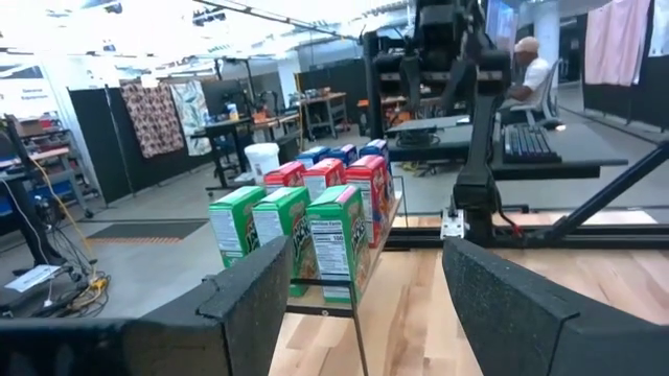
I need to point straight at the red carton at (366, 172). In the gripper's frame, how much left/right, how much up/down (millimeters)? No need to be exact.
28 to the right; 81 down
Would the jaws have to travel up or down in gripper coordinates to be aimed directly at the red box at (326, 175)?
down
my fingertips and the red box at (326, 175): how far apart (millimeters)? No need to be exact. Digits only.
399
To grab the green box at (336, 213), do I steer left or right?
left
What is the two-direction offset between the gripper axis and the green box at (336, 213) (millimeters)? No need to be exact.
12 to the left; 87 down
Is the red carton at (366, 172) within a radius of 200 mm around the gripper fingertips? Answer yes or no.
No
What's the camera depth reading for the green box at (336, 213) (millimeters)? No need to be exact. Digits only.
352
